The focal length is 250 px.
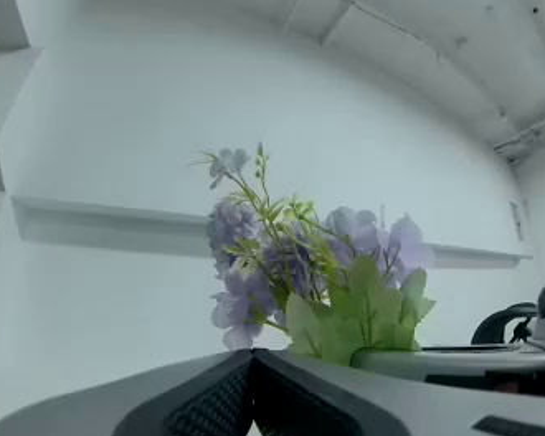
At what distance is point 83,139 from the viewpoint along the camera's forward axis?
411mm

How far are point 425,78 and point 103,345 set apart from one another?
800 mm

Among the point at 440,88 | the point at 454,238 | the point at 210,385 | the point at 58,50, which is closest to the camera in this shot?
the point at 210,385

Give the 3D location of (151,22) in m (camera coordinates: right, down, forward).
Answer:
(-0.177, -0.306, 0.303)

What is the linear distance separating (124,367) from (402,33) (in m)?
0.812

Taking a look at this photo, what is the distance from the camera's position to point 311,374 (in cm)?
8.0

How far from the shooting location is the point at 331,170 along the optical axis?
52.2 cm

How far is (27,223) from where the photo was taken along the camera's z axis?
0.373 meters

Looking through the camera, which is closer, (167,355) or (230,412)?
(230,412)

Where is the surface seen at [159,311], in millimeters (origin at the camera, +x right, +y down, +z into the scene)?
(-215, 179, 427)

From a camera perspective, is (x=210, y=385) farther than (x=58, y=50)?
No

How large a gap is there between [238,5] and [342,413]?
47.1 cm

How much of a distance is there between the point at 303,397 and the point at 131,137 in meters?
0.513

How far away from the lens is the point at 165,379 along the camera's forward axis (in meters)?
0.071

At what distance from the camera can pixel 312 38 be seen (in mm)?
359

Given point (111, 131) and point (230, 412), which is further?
point (111, 131)

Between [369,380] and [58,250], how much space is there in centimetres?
55.4

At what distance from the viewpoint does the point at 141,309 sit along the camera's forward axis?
420 mm

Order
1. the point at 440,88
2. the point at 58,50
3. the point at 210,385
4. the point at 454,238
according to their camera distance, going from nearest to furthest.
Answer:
the point at 210,385 < the point at 58,50 < the point at 440,88 < the point at 454,238

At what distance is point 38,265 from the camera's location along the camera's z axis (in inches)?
14.72

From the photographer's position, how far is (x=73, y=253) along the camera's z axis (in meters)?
0.396

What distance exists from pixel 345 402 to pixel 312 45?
17.78 inches

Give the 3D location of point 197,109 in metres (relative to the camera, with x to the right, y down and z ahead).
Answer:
(-0.146, -0.218, 0.463)
